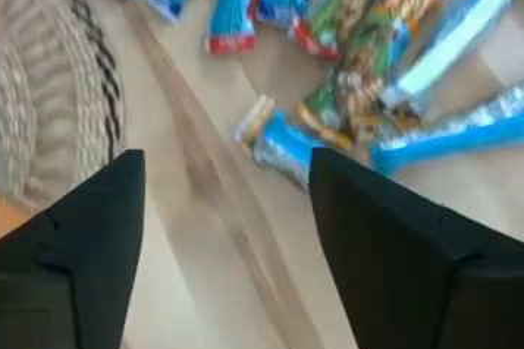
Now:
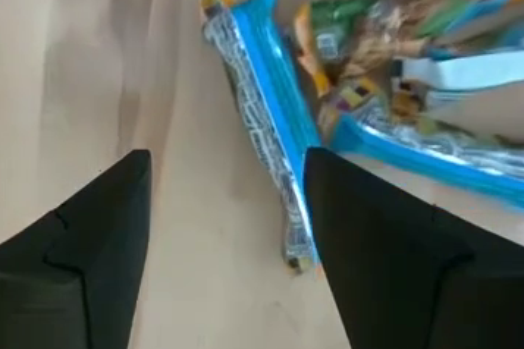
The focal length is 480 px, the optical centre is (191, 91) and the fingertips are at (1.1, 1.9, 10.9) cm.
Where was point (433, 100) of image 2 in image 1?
[418, 107]
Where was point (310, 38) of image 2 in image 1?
[318, 120]
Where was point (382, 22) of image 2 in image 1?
[350, 85]
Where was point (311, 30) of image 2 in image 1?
[314, 115]
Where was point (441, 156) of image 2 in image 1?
[445, 134]
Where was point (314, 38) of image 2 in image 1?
[320, 119]
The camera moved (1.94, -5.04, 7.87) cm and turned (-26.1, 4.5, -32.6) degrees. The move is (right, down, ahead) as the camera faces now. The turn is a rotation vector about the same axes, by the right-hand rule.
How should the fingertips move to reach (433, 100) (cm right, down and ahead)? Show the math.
Same point in image 1: (418, 107)
Lens distortion: small
Without the rotation = (418, 107) rotated by (26.1, -4.5, 32.6) degrees = (398, 7)
Shift in y = 7 − 100 = -93 px
Pixels from centre = 7 − 91 = -84 px
Depth = (focal length × move down − pixels from centre × move ahead) / shift = (480 × (-5.04) − (-84) × 7.87) / (-93) = (-2419.2 − (-661.08)) / (-93) = -1758.12 / (-93) = 18.9 cm
Right of the camera = (x − centre x) × depth / focal length = (433 − 191) × 18.9 / 480 = 9.5 cm
Down from the camera = (y − centre y) × depth / focal length = (100 − 91) × 18.9 / 480 = 0.4 cm
From the fingertips = (right, down, depth) − fingertips = (9.5, 0.4, 18.9) − (1.1, 1.9, 10.9) = (8.4, -1.5, 8.0) cm
If I closed now, would that point be between the fingertips? no
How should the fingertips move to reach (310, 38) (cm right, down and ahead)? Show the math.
Same point in image 1: (318, 120)
Lens distortion: small
Without the rotation = (318, 120) rotated by (26.1, -4.5, 32.6) degrees = (311, -37)
Shift in y = -37 − 38 = -75 px
Pixels from centre = -37 − 91 = -128 px
Depth = (focal length × move down − pixels from centre × move ahead) / shift = (480 × (-5.04) − (-128) × 7.87) / (-75) = (-2419.2 − (-1007.36)) / (-75) = -1411.84 / (-75) = 18.8 cm
Right of the camera = (x − centre x) × depth / focal length = (310 − 191) × 18.8 / 480 = 4.7 cm
Down from the camera = (y − centre y) × depth / focal length = (38 − 91) × 18.8 / 480 = -2.1 cm
From the fingertips = (right, down, depth) − fingertips = (4.7, -2.1, 18.8) − (1.1, 1.9, 10.9) = (3.6, -4.0, 7.9) cm
If I closed now, would that point be between the fingertips? no
